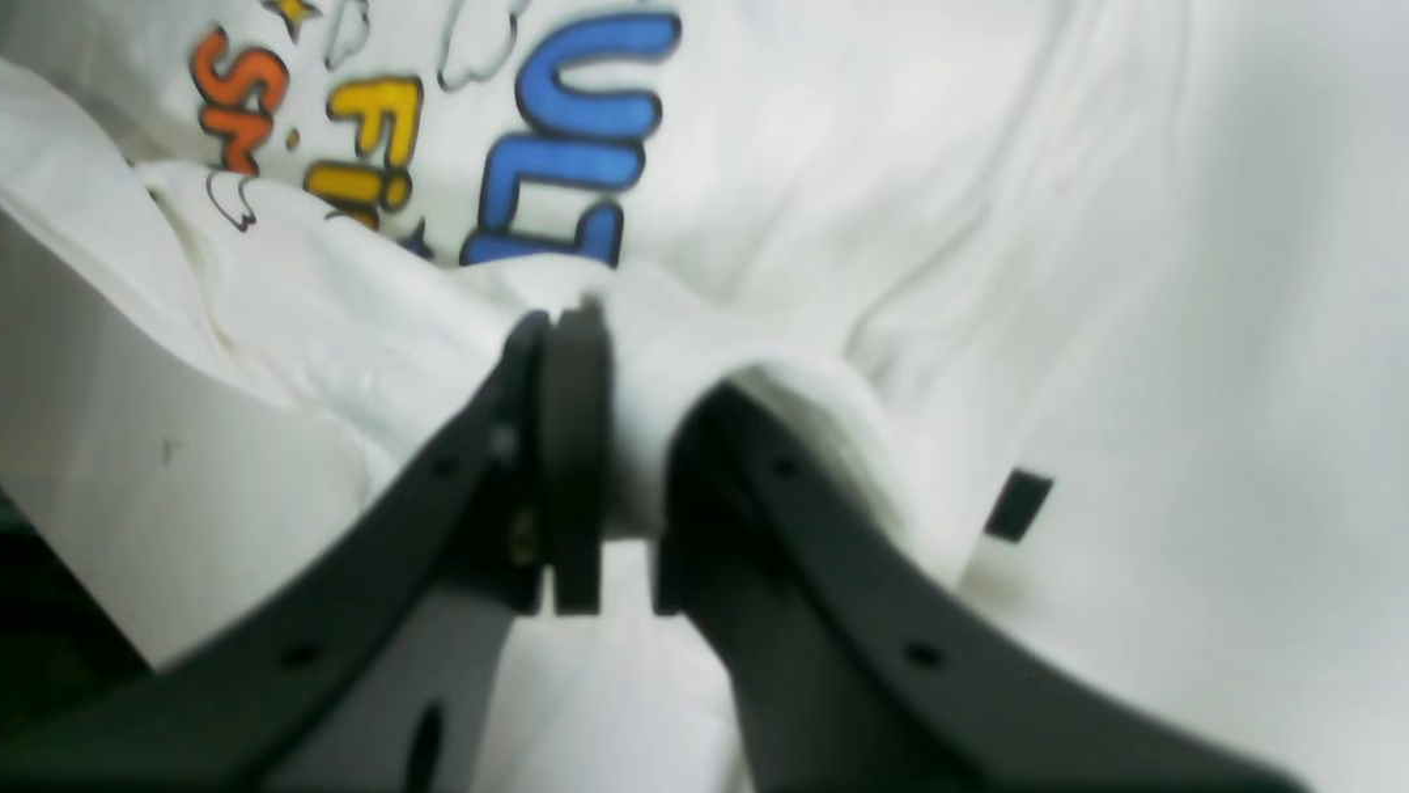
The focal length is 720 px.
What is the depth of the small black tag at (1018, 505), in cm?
17.0
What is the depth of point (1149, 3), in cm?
17.1
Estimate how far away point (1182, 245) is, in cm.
16.1
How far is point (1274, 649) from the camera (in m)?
0.142
